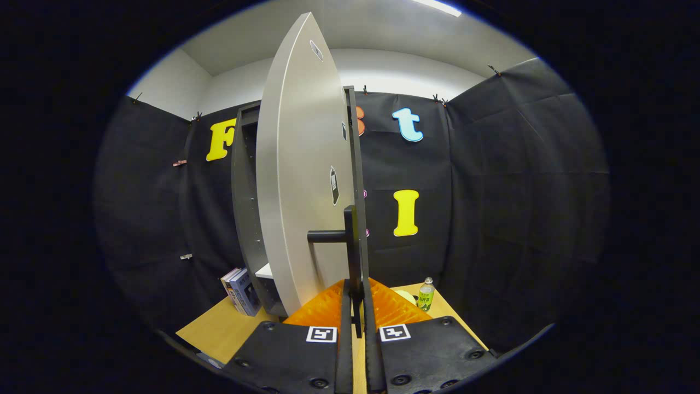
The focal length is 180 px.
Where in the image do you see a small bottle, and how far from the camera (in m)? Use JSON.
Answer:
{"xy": [426, 293], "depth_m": 0.595}

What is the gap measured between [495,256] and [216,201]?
5.065 feet

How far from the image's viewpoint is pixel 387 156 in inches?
37.11

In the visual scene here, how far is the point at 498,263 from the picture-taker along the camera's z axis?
66.9cm

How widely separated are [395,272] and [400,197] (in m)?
0.539

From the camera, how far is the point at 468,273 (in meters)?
0.866

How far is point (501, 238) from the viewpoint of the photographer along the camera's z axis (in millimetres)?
673

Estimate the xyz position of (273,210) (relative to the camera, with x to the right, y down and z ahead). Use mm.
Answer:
(-53, 5, 109)

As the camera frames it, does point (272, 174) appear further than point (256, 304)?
No

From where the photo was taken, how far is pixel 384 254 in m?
1.021

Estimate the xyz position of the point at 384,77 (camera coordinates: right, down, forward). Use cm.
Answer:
(19.8, -98.2, 91.5)

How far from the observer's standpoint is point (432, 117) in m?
0.952

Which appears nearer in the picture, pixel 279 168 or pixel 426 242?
pixel 279 168

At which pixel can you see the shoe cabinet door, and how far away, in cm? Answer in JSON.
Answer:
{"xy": [297, 180], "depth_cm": 13.4}

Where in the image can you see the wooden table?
(219,328)

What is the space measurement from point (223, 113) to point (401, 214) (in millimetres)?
1297

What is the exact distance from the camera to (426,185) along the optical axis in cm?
99.3

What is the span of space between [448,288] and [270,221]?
132.7 centimetres

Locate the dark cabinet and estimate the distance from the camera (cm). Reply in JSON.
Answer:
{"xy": [245, 207], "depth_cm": 49.1}

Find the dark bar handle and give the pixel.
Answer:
(350, 241)

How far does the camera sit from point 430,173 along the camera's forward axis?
0.987m

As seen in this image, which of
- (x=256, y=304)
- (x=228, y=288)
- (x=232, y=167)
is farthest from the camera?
(x=256, y=304)
